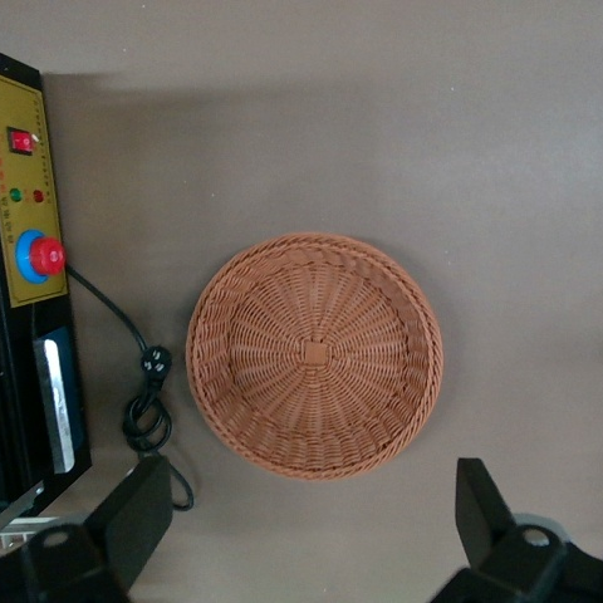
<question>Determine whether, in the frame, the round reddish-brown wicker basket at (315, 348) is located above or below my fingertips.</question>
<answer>Above.</answer>
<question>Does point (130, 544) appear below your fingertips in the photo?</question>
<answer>Yes.</answer>
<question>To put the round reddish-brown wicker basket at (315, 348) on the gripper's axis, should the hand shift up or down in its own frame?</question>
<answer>Down.</answer>
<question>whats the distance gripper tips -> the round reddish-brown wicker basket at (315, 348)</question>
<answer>About 16.9 inches.</answer>
